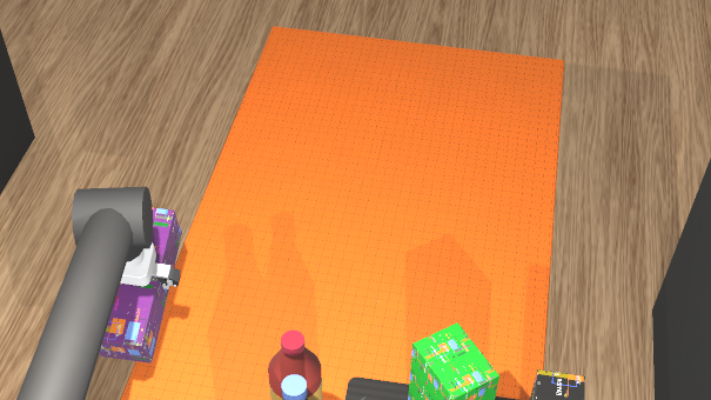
Q1. Distance of the box at pixel (451,392) from camera < 2 m? Reply YES or NO.
A1. YES

Q2. I need to know: is point (152,288) over 0.58 m from the camera? Reply YES or NO.
A2. YES

Q3. Distance, the box at pixel (451,392) to point (187,261)?
A3. around 0.6 m

